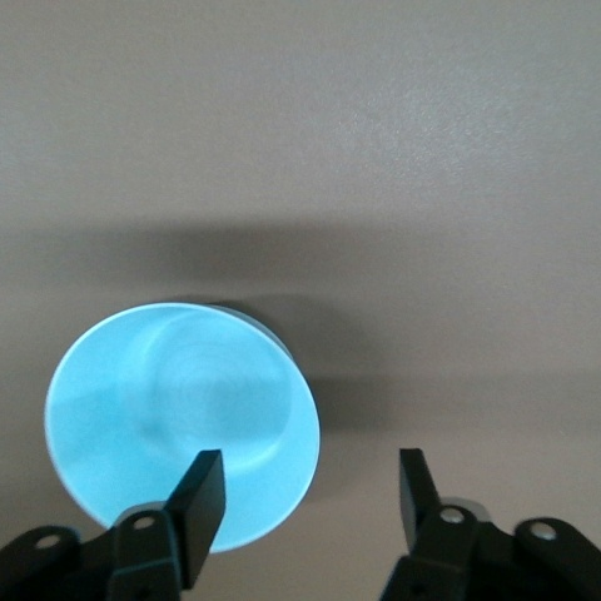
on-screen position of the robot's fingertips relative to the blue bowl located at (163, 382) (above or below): below
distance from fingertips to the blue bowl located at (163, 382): 0.127 meters
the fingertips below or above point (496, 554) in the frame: above
